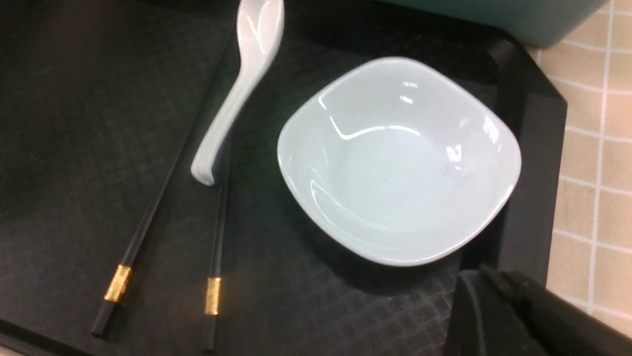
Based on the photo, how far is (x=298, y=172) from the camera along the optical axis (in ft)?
0.891

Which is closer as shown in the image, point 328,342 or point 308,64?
point 328,342

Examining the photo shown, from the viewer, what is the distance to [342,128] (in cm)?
29.9

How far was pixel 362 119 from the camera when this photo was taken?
30.5cm

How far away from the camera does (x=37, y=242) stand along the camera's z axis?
0.276m

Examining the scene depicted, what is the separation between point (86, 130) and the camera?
314 millimetres

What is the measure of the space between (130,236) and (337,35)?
21.5 centimetres

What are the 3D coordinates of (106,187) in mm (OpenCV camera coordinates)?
(-143, 1, 293)

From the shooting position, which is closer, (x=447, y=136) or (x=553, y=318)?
(x=553, y=318)

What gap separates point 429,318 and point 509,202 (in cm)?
8.1

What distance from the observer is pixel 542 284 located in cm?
23.7

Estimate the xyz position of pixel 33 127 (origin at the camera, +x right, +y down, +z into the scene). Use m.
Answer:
(-0.204, -0.041, 0.315)

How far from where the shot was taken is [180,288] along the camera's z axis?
0.263 meters

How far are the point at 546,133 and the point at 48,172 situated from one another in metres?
0.323

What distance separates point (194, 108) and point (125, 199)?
8.1cm

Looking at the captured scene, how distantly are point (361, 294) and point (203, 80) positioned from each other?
0.196 meters

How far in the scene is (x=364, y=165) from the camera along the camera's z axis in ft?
0.971

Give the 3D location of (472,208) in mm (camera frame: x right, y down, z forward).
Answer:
(84, 13, 257)

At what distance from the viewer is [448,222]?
25.9 centimetres

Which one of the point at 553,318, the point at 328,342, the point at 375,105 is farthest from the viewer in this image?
the point at 375,105

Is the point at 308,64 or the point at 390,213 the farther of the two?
the point at 308,64

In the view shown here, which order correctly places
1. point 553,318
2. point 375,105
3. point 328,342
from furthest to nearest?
point 375,105 > point 328,342 > point 553,318

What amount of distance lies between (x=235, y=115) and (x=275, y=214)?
3.04 inches
